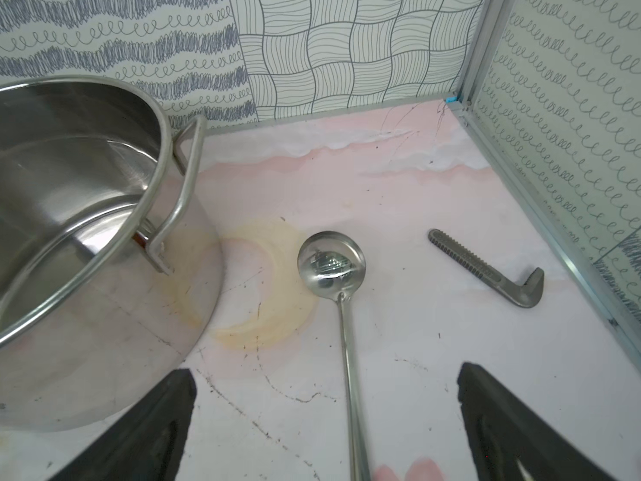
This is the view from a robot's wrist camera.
Would you say the grey hooked metal bar at column 490, row 271 is less than 160mm from the gripper's fingertips?
no

